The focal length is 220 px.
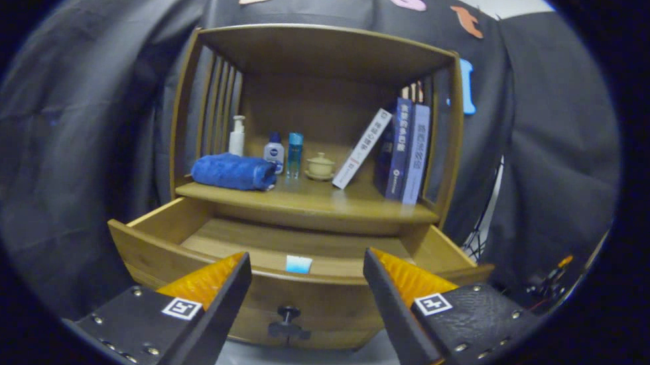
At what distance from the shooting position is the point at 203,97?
1.330 feet

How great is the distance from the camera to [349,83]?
0.640 meters

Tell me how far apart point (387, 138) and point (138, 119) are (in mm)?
820

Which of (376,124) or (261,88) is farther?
(261,88)

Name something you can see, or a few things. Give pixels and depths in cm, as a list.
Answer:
- folded blue towel (233, 171): 40.1 cm
- white pump bottle (237, 135): 56.4 cm
- dark knob (288, 314): 20.2 cm
- saucer (320, 166): 59.1 cm
- countertop (317, 199): 43.7 cm

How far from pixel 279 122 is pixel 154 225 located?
1.689 feet

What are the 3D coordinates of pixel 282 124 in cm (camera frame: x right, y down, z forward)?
(-13.3, -21.1, 66.3)

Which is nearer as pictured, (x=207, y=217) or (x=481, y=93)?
(x=207, y=217)

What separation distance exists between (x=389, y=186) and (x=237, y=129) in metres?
0.445

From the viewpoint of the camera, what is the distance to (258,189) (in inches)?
17.12

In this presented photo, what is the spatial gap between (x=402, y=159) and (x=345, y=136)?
0.258 meters

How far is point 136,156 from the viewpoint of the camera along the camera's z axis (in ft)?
1.823

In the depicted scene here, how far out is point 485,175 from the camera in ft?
2.647

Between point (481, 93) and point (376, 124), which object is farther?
point (481, 93)

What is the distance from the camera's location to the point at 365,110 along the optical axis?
2.175 feet

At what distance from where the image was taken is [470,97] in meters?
0.716

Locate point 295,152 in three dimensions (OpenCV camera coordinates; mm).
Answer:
(-83, -97, 605)

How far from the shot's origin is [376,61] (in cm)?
43.4
